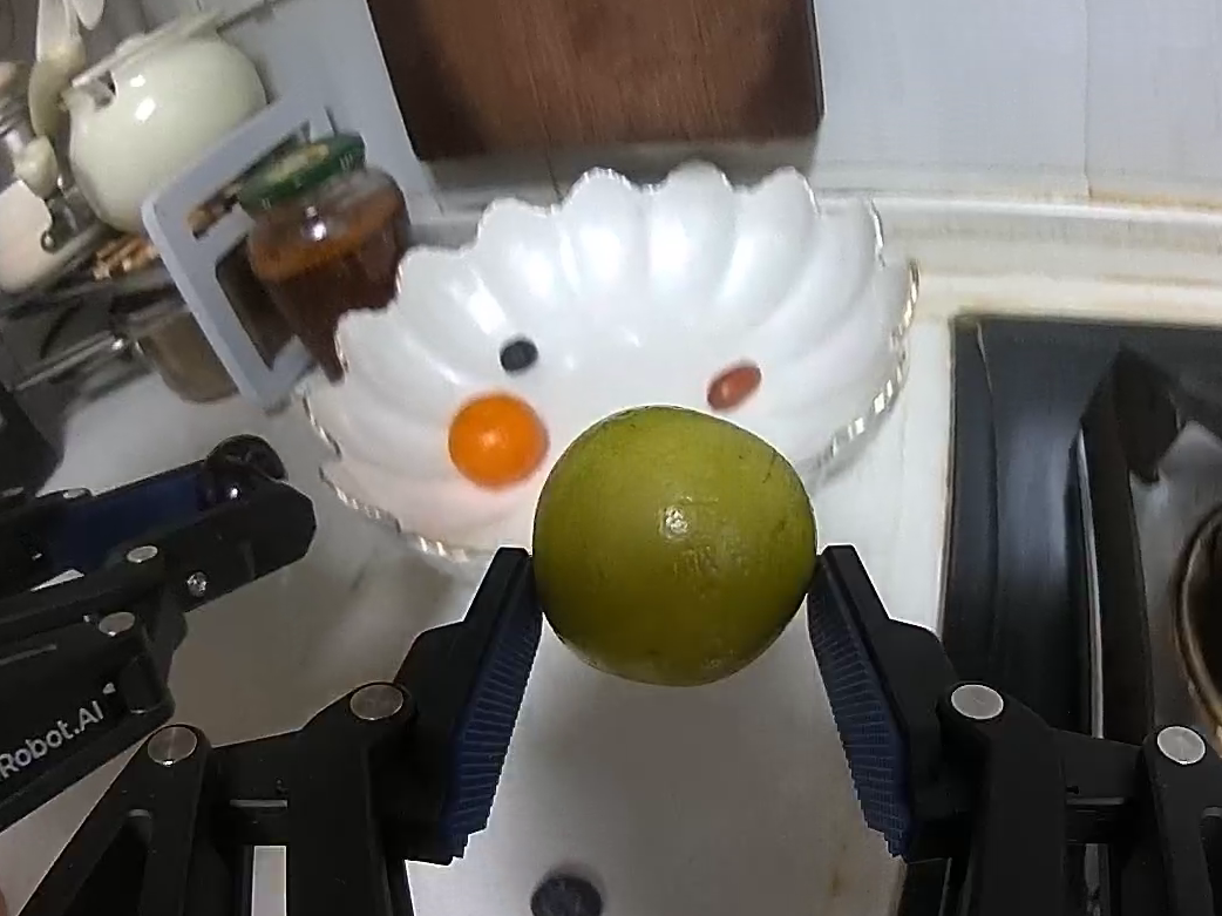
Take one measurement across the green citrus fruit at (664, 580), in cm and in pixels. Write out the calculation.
True size ≈ 4.6 cm
Edge pixels: (639, 683), (707, 415)
Size in pixels = √((707 − 639)² + (683 − 415)²) = 276 px
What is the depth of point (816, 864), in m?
0.182
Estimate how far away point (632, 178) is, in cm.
44.6
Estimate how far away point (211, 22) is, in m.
0.380
